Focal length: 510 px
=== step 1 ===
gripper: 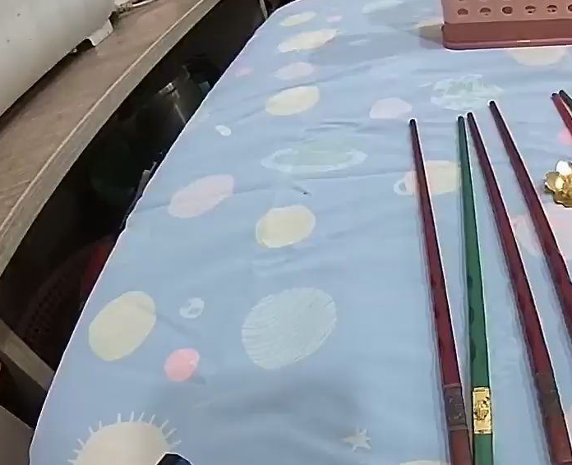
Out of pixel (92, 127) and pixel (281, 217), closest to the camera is pixel (281, 217).
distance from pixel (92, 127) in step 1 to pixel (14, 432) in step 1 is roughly 0.234 metres
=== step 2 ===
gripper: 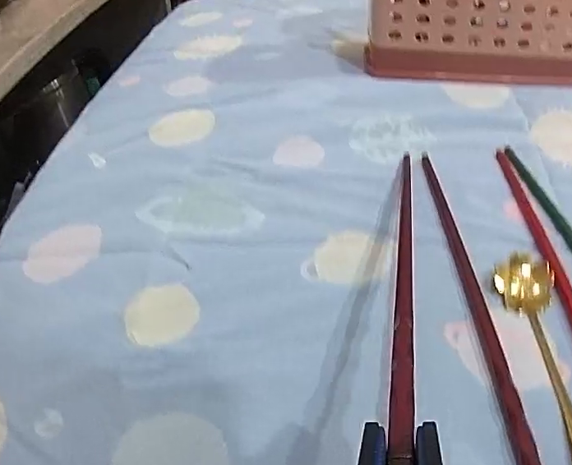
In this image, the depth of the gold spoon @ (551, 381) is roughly 0.171 metres.
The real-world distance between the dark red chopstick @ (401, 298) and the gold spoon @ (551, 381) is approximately 0.071 metres.
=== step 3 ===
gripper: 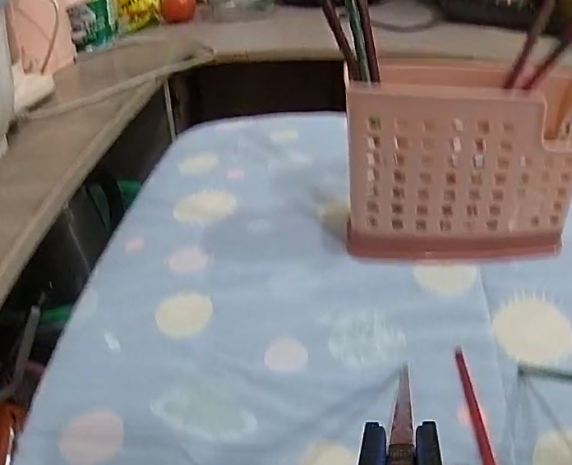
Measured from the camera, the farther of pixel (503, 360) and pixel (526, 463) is pixel (503, 360).
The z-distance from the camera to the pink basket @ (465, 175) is 0.352 metres.
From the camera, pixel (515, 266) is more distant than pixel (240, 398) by 0.070 metres.
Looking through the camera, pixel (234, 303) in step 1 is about 0.260 metres away.
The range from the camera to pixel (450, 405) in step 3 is 0.287 metres.
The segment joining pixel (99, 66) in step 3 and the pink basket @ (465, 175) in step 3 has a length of 0.603 metres.
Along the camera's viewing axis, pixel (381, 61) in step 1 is 0.418 metres out.
